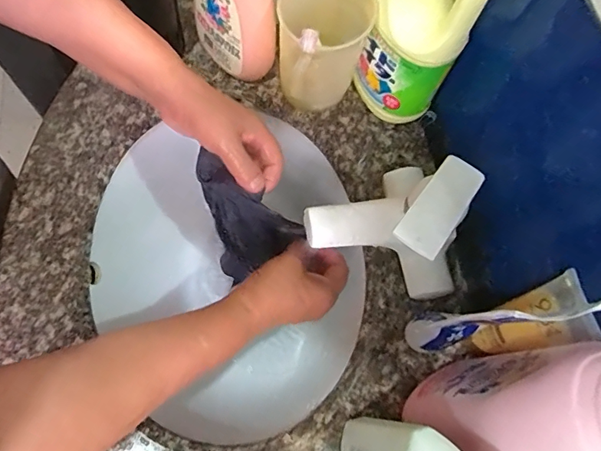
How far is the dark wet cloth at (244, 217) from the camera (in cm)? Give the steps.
Edge pixels: (200, 148), (274, 258)
Real span ≈ 14.4 cm
Span in pixels = sqrt((274 - 200)^2 + (258 - 148)^2) = 133 px
Focal length ≈ 440 px
Depth = focal length * real span / span in pixels = 440 * 14.4 / 133 = 47.6 cm
